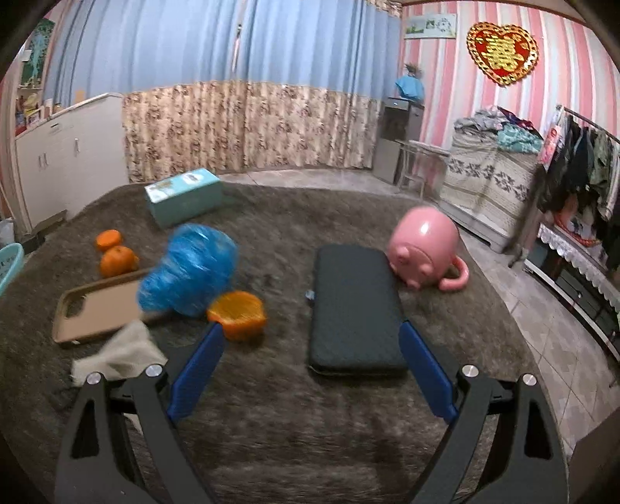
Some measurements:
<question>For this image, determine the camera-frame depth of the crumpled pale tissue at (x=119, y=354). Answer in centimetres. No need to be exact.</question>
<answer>11</answer>
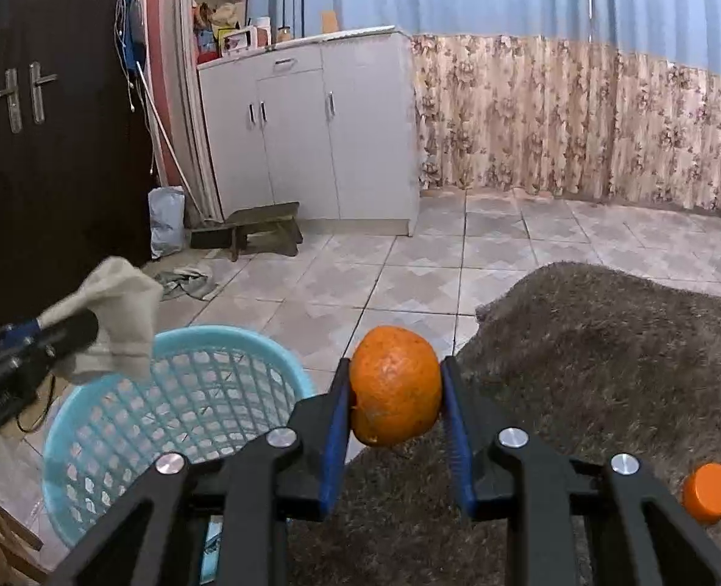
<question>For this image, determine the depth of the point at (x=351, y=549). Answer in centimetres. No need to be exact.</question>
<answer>16</answer>
